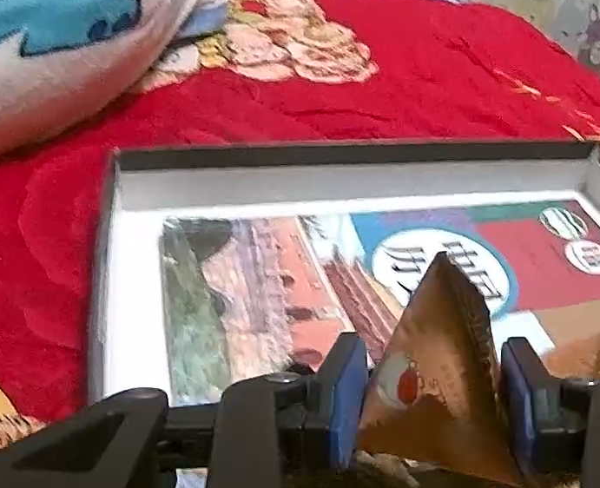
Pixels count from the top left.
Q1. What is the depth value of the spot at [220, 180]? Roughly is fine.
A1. 15 in

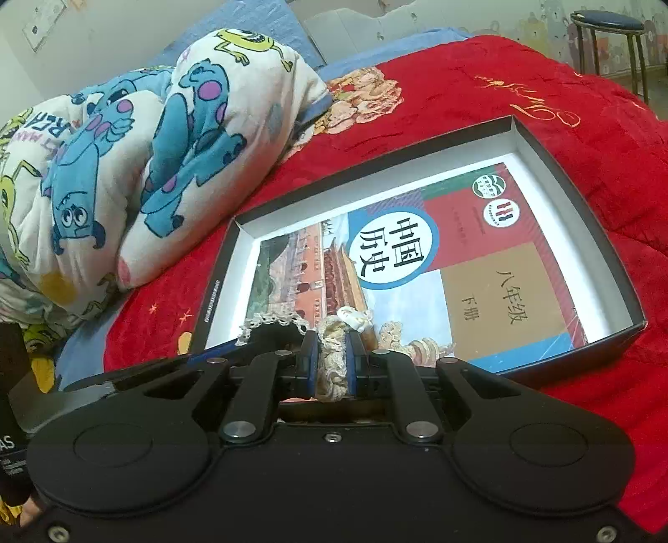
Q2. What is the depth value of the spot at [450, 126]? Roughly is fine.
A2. 13 in

